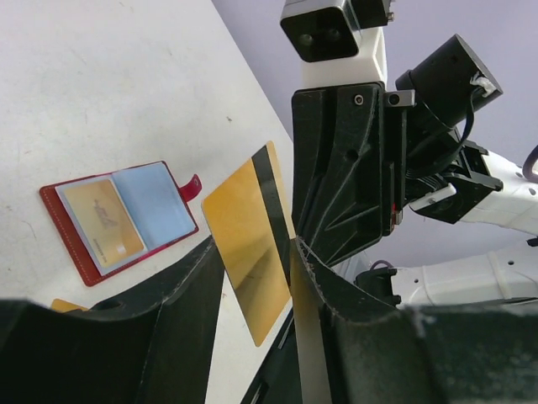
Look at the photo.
A puck slides from the wallet horizontally toward the left border of the image. Will it go over the image's central vertical line?
[1] no
[2] yes

[1]

Pushing the wallet from its right side in the image, would it travel toward the edge or the middle of the photo?
[1] the middle
[2] the edge

[2]

